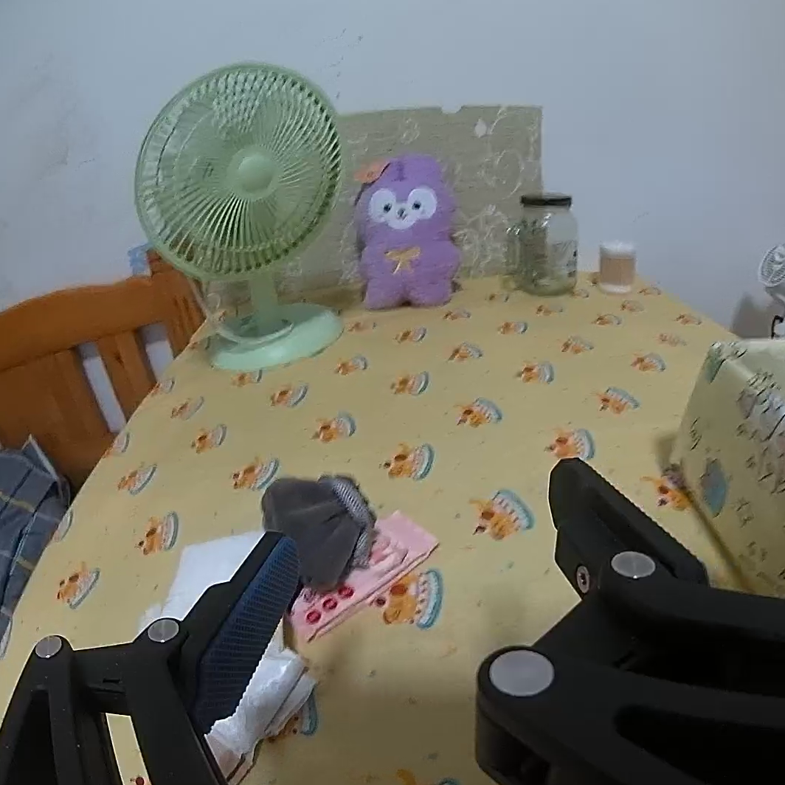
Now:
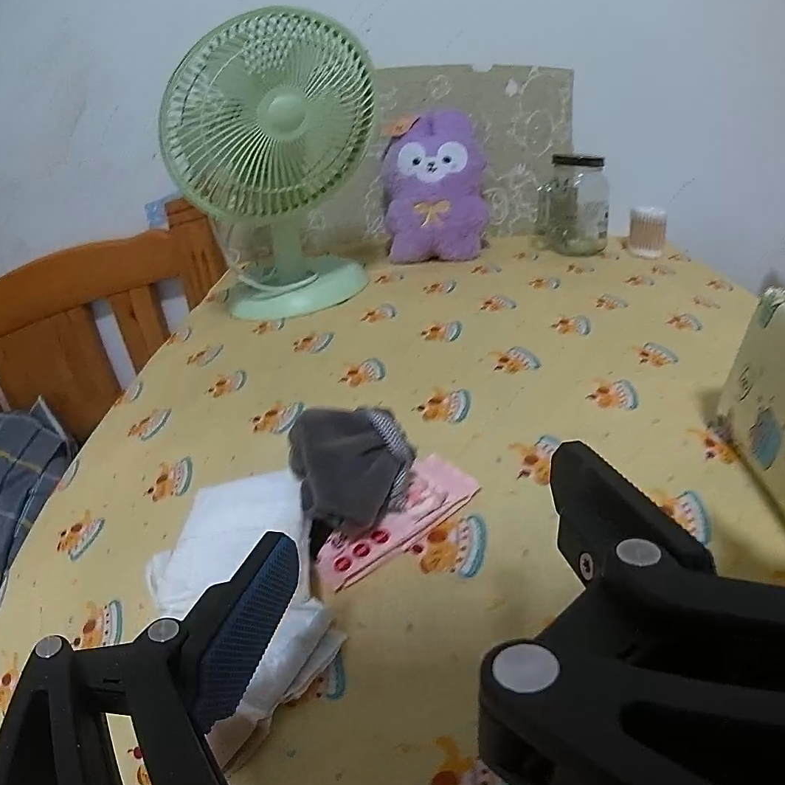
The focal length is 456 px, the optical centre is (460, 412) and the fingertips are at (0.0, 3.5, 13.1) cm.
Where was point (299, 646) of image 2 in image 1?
[276, 690]
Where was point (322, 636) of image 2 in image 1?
[295, 681]
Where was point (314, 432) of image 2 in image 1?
[283, 503]
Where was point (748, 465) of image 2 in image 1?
[700, 511]
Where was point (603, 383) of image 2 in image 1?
[562, 433]
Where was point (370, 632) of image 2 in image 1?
[338, 678]
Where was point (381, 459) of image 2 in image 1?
[343, 524]
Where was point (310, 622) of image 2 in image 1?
[284, 669]
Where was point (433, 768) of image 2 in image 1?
out of view
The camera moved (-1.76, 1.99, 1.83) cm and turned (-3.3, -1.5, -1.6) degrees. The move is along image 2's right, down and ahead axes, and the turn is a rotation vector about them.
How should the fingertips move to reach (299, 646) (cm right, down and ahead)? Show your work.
Same point in image 1: (276, 690)
Lens distortion: too large to triangulate
Estimated depth ≈ 14.7 cm
Right of the camera ≈ -6.0 cm
Down from the camera ≈ 8.7 cm
Offset = (right, down, depth) - fingertips = (-6.0, 8.7, 14.7) - (0.0, 3.5, 13.1) = (-6.0, 5.2, 1.6) cm
Would the fingertips close on that exact spot? no
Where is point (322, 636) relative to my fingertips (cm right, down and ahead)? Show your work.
Same point in image 1: (295, 681)
Lens distortion: too large to triangulate
Estimated depth ≈ 15.8 cm
Right of the camera ≈ -5.4 cm
Down from the camera ≈ 8.8 cm
Offset = (right, down, depth) - fingertips = (-5.4, 8.8, 15.8) - (0.0, 3.5, 13.1) = (-5.4, 5.3, 2.7) cm
Would the fingertips close on that exact spot? no
